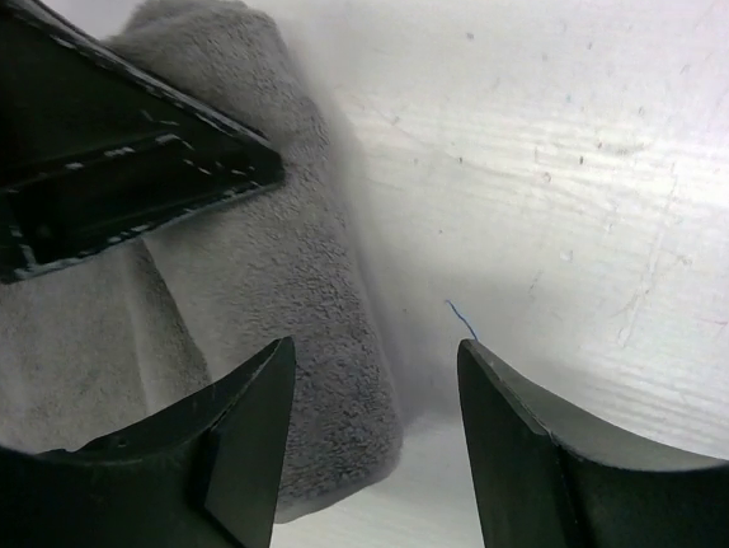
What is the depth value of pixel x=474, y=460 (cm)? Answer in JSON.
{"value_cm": 12.4}
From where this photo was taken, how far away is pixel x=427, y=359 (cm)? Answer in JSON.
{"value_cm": 21.2}
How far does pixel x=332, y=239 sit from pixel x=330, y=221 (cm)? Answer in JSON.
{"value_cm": 0.7}
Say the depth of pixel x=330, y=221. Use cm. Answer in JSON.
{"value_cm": 18.0}
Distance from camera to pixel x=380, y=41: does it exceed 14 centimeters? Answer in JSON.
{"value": true}
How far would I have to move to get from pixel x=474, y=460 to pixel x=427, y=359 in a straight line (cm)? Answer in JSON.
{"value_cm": 8.8}
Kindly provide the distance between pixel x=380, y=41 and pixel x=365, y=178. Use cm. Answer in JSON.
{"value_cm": 5.7}
